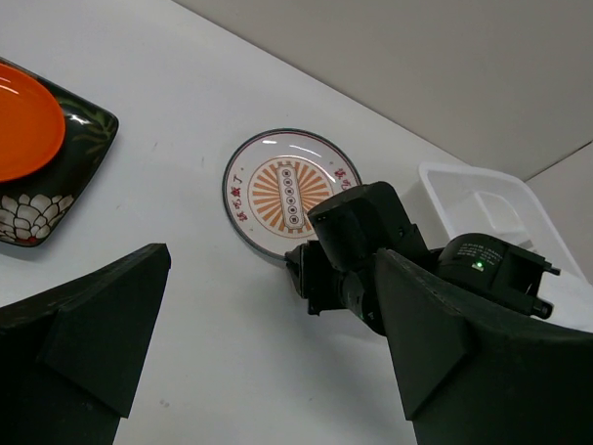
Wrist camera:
In the direction the gripper is pointing, how far off is the orange plate at <18, 122> (centimetres)? Reply in plain English.
=> The axial distance from the jaws to the orange plate at <18, 122> is 24.0 centimeters.
Report the distance the square plate at <18, 212> lies ahead of the fingertips along the gripper's heading. Give it in centimetres. Reply in plain English.
=> The fingertips would draw level with the square plate at <18, 212> after a forward move of 14.6 centimeters.
For the orange plate at <18, 122>, what's the left/right correction for the gripper (centimetres)? Reply in plain English.
=> Laterally, the orange plate at <18, 122> lies away from the gripper tips by 27.4 centimeters left.
left or right of the gripper, the square plate at <18, 212>? Reply in plain English.
=> The square plate at <18, 212> is positioned to the gripper's left.
